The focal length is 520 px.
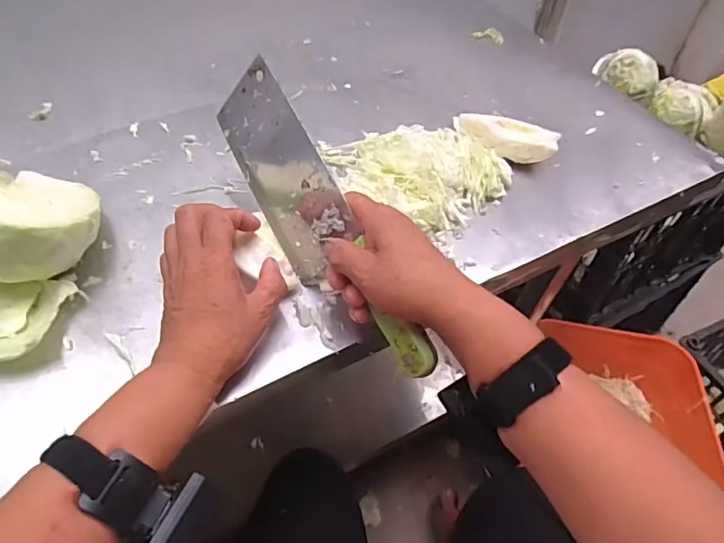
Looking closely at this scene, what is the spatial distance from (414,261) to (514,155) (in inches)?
10.57

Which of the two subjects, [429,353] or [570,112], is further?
[570,112]

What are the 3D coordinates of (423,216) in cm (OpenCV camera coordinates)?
(5.5, -4.9, 47.7)

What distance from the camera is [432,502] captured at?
1.069 m

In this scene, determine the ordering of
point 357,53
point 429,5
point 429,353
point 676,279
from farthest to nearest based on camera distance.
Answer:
point 676,279 > point 429,5 > point 357,53 > point 429,353

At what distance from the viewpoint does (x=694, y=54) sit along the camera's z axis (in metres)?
1.802

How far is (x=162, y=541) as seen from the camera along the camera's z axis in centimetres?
30.4

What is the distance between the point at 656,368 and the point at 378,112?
730mm

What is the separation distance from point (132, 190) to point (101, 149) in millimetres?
85

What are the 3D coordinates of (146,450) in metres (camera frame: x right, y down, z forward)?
(-0.127, 0.106, 0.303)

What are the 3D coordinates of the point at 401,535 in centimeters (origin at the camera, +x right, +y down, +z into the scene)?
(7.8, 52.8, 105.1)

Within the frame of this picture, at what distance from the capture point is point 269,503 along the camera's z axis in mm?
591

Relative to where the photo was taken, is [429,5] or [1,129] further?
[429,5]

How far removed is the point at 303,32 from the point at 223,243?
1.527 ft

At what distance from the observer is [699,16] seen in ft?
5.704

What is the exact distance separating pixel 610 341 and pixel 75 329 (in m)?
0.919

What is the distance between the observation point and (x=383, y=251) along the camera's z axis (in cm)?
35.7

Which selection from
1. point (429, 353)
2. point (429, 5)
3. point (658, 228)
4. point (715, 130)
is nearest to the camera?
point (429, 353)

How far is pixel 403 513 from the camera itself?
1.063 m

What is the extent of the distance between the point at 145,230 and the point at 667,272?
105.0cm

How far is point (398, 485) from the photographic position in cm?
107.7

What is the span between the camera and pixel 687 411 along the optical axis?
0.915 meters

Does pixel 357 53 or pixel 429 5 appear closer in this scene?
pixel 357 53
